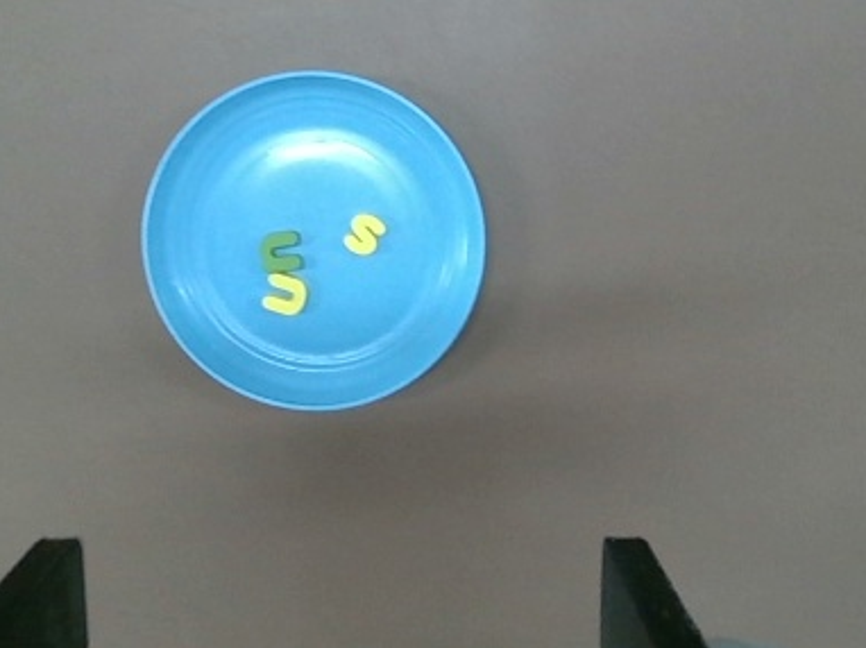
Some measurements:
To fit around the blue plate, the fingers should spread 7.8 inches.
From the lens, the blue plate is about 20.8 inches away.
